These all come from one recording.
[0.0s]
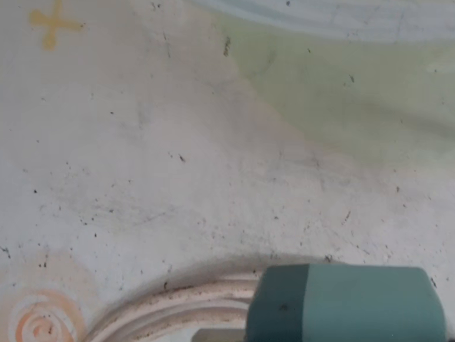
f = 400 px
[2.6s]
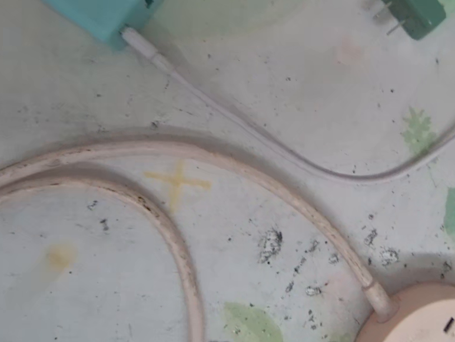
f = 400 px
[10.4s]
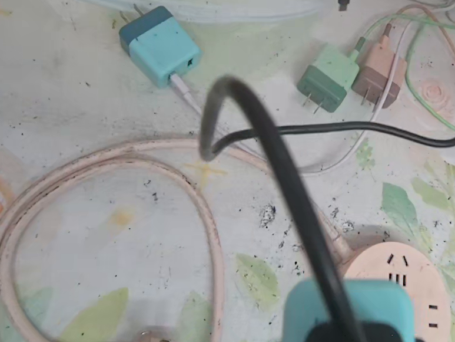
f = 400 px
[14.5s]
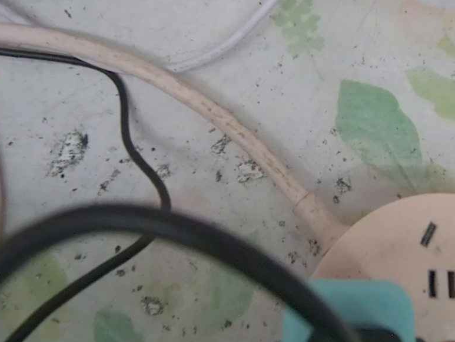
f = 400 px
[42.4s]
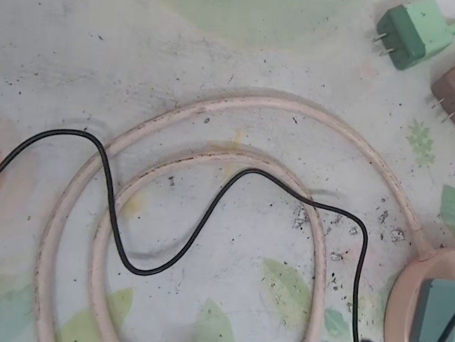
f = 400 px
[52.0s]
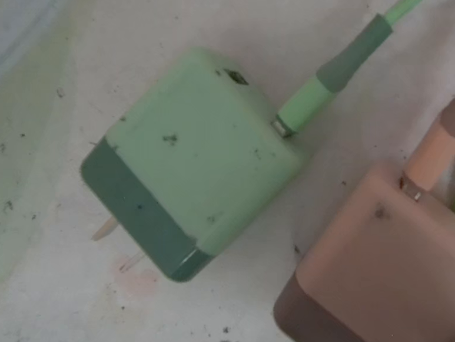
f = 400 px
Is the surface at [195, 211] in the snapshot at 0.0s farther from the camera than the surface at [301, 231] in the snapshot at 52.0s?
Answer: yep
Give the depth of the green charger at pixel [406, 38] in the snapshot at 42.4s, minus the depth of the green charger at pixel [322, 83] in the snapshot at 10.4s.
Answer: -0.081 m
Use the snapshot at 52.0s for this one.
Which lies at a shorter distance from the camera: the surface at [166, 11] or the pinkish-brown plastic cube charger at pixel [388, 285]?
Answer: the pinkish-brown plastic cube charger at pixel [388, 285]
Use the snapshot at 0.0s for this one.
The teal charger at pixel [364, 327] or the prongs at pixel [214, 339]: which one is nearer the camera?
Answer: the teal charger
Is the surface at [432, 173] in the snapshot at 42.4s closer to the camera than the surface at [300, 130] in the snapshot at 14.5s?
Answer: nope
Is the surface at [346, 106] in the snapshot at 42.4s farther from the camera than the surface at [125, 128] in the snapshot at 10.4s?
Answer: nope
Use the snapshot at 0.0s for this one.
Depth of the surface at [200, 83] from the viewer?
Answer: about 0.193 m
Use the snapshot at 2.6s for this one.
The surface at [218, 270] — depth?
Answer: about 0.228 m
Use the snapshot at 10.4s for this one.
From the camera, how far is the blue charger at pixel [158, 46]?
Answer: about 0.325 m
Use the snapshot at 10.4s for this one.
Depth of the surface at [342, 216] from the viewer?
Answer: about 0.333 m
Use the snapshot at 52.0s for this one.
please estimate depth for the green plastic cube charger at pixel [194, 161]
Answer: about 0.108 m
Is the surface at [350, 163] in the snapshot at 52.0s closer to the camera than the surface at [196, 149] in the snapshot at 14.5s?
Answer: yep
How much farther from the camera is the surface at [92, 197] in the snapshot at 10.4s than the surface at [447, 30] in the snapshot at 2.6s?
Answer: 0.102 m
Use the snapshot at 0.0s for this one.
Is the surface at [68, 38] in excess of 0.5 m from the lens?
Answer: nope
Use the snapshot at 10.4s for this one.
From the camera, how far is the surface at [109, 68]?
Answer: about 0.344 m
